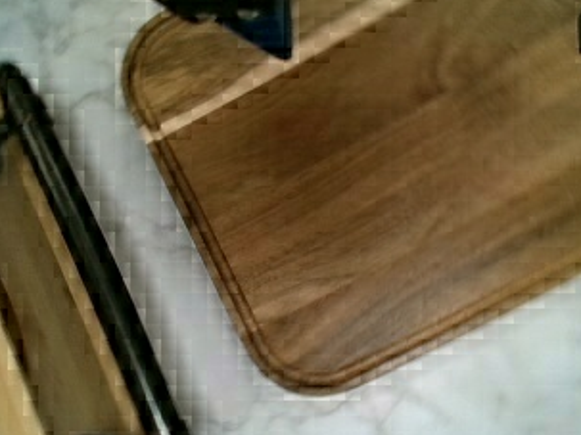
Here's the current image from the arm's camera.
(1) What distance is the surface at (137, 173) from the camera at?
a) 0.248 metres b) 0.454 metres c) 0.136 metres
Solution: b) 0.454 metres
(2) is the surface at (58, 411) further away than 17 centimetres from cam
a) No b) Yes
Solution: b) Yes
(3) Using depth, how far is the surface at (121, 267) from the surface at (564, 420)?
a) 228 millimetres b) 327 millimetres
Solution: b) 327 millimetres
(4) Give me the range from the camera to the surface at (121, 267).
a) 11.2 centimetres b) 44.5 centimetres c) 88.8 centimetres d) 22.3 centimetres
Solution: b) 44.5 centimetres
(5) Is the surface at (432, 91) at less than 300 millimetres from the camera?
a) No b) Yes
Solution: a) No
